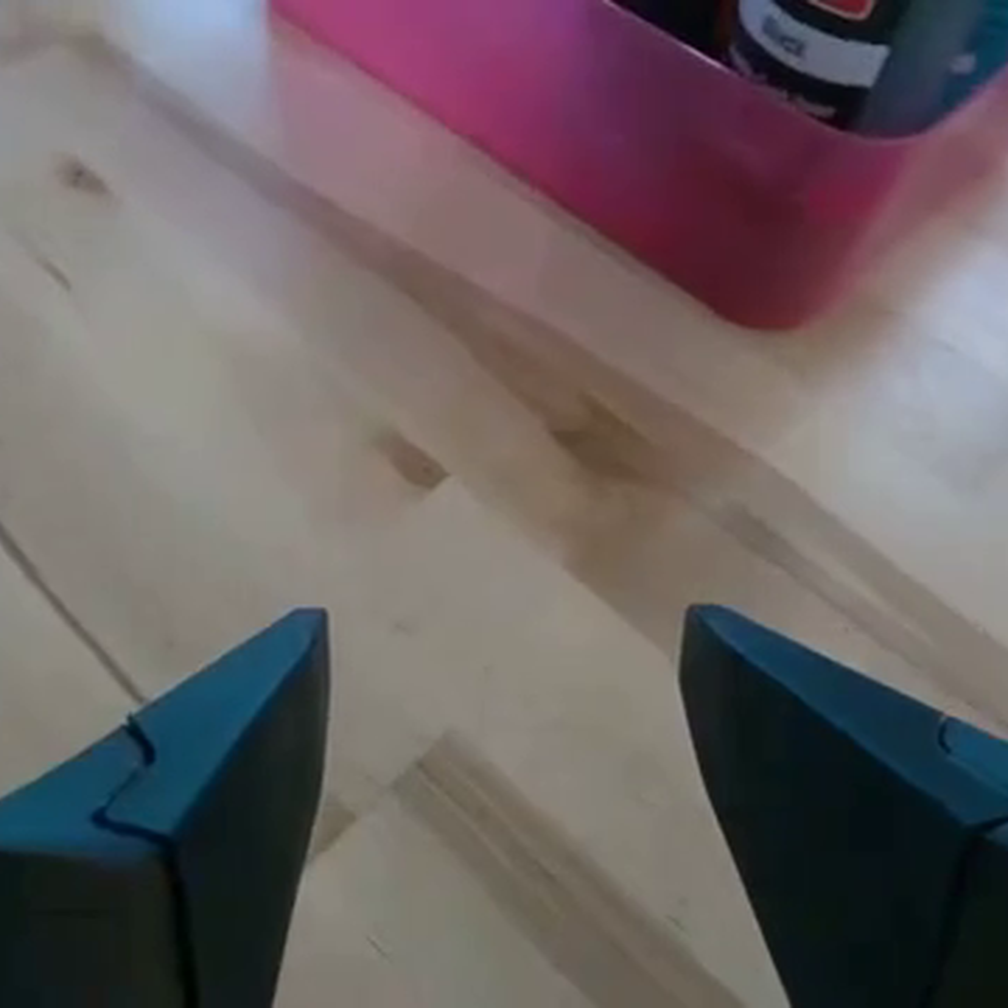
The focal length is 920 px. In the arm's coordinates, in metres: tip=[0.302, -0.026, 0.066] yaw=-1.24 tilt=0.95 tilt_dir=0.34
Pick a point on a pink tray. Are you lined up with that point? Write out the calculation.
Pink tray: at (746, 197)
Going straight down, the gripper lands at: (500, 820)
Error right in the picture ≈ 0.063 m
Error up in the picture ≈ 0.138 m
Picture right, in the arm's axes = (cos(yaw), sin(yaw)) = (cos(-1.24), sin(-1.24)) = (0.325, -0.946)
Picture up, in the arm's axes = (-sin(yaw), cos(yaw)) = (0.946, 0.325)
Move = error right × picture right + error up × picture up = 0.063 × (0.325, -0.946) + 0.138 × (0.946, 0.325) = (0.151, -0.015) m
New position = tip + move = (0.302, -0.026) + (0.151, -0.015) = (0.453, -0.041) m
Distance to move = √(0.151² + (-0.015)²) = 0.152 m
Lined up (within 0.02 m)? 0.152 ≥ 0.02, so no
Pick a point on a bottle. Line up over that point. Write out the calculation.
Bottle: at (877, 65)
Going straight down, the gripper lands at: (500, 820)
Error right in the picture ≈ 0.082 m
Error up in the picture ≈ 0.137 m
Picture right, in the arm's axes = (cos(yaw), sin(yaw)) = (cos(-1.24), sin(-1.24)) = (0.325, -0.946)
Picture up, in the arm's axes = (-sin(yaw), cos(yaw)) = (0.946, 0.325)
Move = error right × picture right + error up × picture up = 0.082 × (0.325, -0.946) + 0.137 × (0.946, 0.325) = (0.156, -0.033) m
New position = tip + move = (0.302, -0.026) + (0.156, -0.033) = (0.458, -0.059) m
Distance to move = √(0.156² + (-0.033)²) = 0.159 m
Lined up to begin with (within 0.02 m)? 0.159 ≥ 0.02, so no
